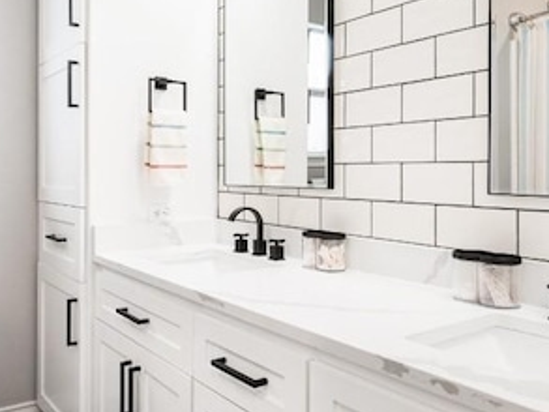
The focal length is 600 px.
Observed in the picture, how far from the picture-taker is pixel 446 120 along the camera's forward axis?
1.68 metres

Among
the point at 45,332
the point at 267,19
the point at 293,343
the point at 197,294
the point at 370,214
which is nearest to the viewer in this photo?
the point at 293,343

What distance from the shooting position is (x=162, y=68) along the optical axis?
2.48 meters

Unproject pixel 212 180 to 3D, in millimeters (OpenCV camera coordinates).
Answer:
(-280, -118, 2669)

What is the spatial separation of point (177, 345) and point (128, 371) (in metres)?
0.39

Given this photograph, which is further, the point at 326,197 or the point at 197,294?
the point at 326,197

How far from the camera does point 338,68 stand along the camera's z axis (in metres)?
2.03

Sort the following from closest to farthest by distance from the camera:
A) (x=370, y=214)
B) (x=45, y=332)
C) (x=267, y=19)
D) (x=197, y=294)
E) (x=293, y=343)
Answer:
(x=293, y=343), (x=197, y=294), (x=370, y=214), (x=267, y=19), (x=45, y=332)

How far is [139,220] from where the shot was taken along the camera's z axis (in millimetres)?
2458

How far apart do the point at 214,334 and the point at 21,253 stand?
161 centimetres

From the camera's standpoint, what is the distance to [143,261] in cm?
216

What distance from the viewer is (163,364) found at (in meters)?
1.85

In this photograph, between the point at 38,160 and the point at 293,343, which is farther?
the point at 38,160

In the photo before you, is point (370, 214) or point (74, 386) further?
point (74, 386)

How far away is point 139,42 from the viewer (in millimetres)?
2403

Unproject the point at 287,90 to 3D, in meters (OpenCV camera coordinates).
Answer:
(0.05, -0.44, 2.24)

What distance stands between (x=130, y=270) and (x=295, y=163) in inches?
27.6

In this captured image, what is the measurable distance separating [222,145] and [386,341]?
1.61 m

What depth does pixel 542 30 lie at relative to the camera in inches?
56.5

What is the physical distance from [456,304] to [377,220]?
0.45m

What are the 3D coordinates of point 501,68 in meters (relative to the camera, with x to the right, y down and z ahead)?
(0.57, -0.35, 1.52)

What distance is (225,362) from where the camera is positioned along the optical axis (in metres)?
1.54

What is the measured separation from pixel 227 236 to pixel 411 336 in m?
1.45
